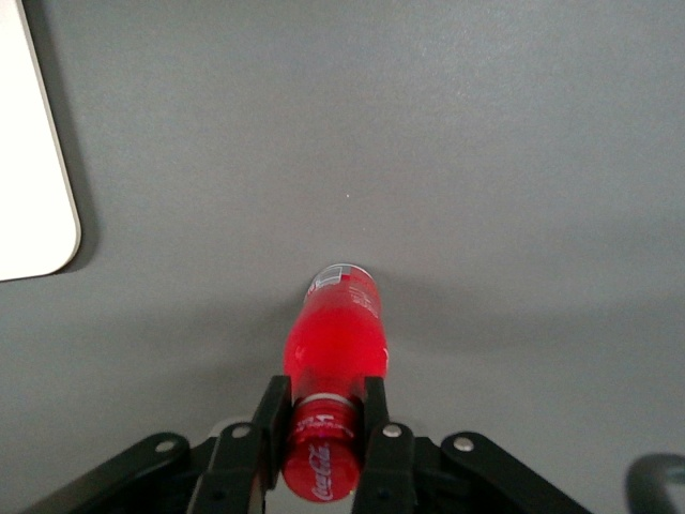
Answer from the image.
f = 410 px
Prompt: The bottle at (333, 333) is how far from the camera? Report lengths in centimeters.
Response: about 17.5 cm

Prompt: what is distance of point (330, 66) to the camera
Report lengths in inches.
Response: about 10.9 in

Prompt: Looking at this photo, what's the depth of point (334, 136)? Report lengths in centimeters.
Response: about 28.4 cm

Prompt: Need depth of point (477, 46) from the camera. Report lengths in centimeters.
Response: about 27.3 cm

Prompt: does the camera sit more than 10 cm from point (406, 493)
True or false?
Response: false

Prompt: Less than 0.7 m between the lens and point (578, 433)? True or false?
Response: true

